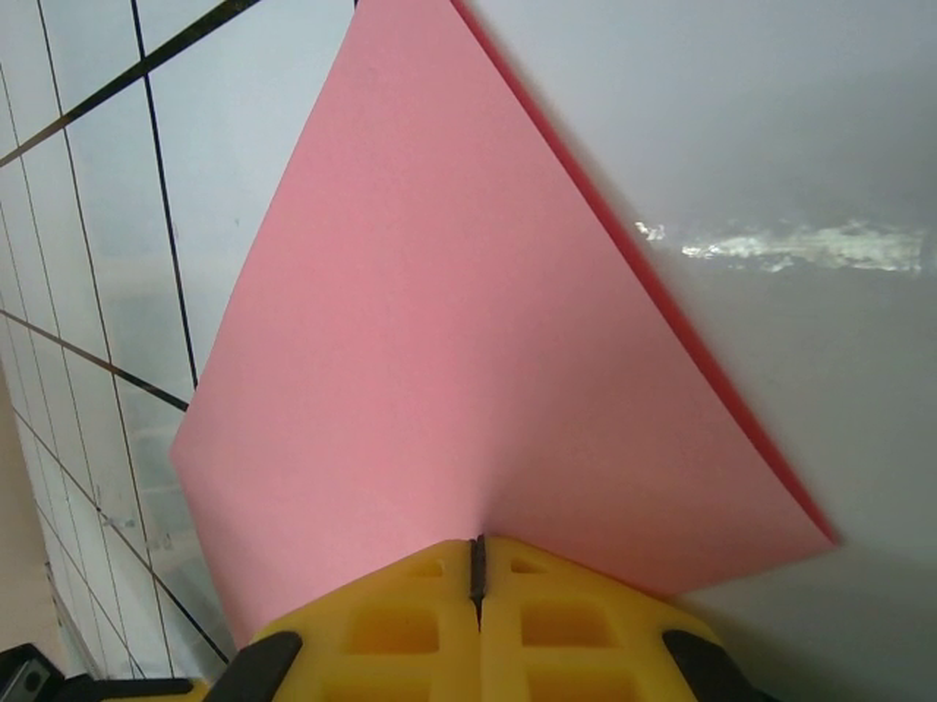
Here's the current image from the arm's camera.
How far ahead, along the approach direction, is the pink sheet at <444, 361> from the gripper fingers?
1.4 centimeters
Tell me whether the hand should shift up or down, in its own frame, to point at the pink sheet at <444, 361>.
up
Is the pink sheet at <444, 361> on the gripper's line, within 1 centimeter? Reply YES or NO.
NO
